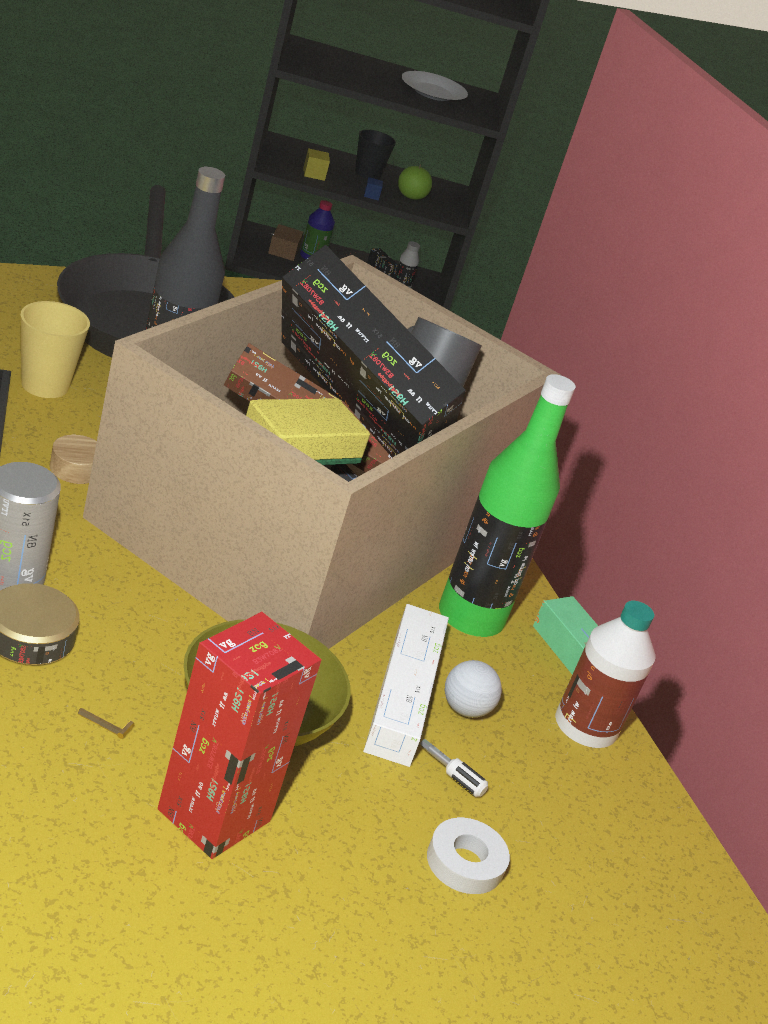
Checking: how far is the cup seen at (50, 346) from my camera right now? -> 5.6 feet
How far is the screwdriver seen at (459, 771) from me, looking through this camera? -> 4.6 feet
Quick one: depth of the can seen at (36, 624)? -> 4.6 feet
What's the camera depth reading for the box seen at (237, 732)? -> 3.9 feet
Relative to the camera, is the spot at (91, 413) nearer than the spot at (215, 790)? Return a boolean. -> false
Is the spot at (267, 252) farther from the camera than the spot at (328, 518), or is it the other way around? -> the spot at (267, 252)
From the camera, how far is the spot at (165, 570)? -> 5.1 feet
